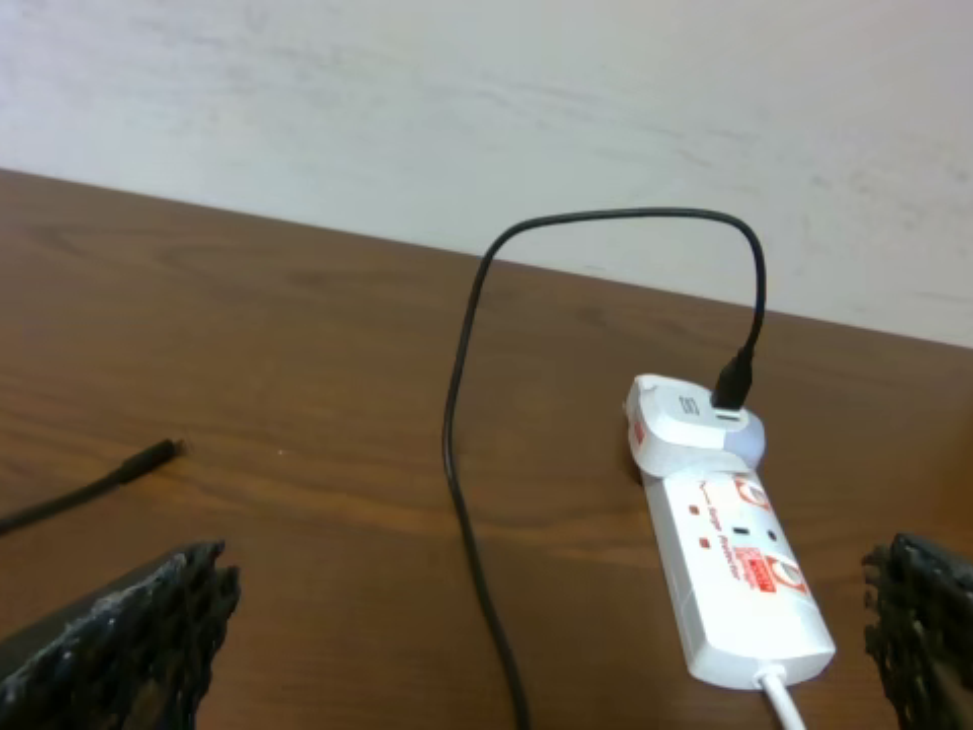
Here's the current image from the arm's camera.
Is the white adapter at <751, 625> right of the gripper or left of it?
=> right
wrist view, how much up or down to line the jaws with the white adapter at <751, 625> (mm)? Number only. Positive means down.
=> 150
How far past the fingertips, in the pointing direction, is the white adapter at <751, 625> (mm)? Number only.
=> 139
